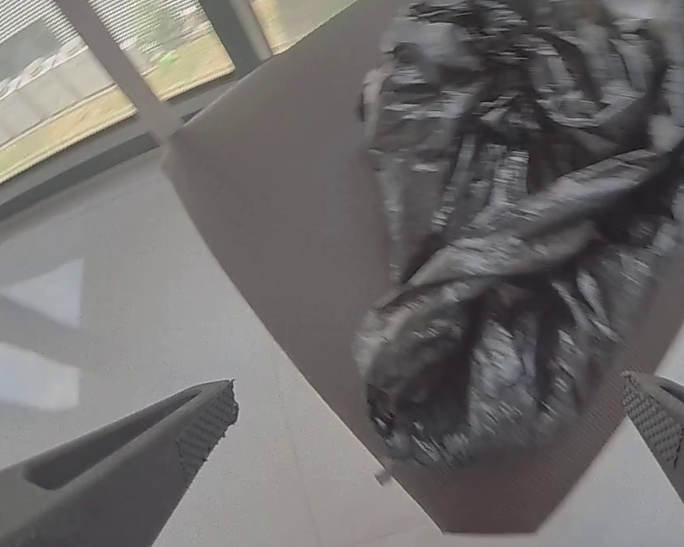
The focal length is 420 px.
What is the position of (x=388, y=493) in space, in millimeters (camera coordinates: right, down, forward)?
(57, 317, 578)

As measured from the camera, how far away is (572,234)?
0.521 feet

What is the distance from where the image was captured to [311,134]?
27.6 cm

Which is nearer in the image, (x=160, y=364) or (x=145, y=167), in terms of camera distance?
(x=160, y=364)

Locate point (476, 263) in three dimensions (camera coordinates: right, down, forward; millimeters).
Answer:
(51, -3, 155)

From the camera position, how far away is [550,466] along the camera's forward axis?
0.555 ft

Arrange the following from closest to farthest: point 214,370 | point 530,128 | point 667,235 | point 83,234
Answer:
point 667,235, point 530,128, point 214,370, point 83,234

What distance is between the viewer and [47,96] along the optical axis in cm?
82.3

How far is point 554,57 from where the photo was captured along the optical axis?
184 millimetres

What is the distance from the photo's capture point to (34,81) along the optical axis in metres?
0.782

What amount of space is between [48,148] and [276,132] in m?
0.989

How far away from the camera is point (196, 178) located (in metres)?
0.291

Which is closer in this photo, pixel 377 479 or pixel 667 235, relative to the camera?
pixel 667 235

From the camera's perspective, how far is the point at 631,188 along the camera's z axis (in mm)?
152

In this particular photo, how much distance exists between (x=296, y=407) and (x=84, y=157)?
767mm

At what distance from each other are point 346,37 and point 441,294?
26.1cm

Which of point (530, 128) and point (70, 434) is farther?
point (70, 434)

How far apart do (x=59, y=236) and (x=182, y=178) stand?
2.715 feet

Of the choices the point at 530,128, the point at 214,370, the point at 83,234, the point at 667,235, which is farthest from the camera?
the point at 83,234

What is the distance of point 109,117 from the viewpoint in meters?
0.916

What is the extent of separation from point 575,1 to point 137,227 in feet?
2.916

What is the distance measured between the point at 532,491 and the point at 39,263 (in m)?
1.079

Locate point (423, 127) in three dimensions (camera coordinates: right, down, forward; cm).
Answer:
(3.8, -6.9, 18.8)
